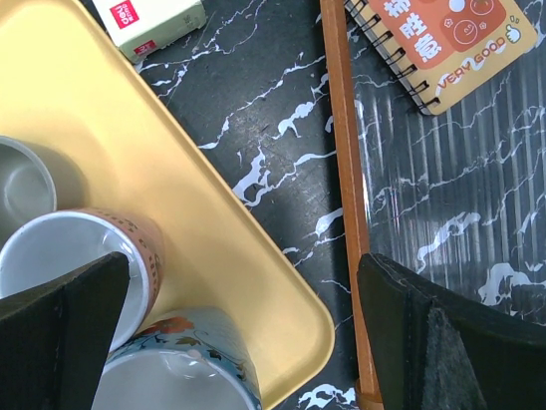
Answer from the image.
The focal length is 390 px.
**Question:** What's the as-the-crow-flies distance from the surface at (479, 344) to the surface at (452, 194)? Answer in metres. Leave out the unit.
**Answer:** 0.218

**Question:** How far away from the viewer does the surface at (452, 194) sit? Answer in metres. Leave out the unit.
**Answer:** 0.269

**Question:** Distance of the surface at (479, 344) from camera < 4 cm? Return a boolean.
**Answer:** False

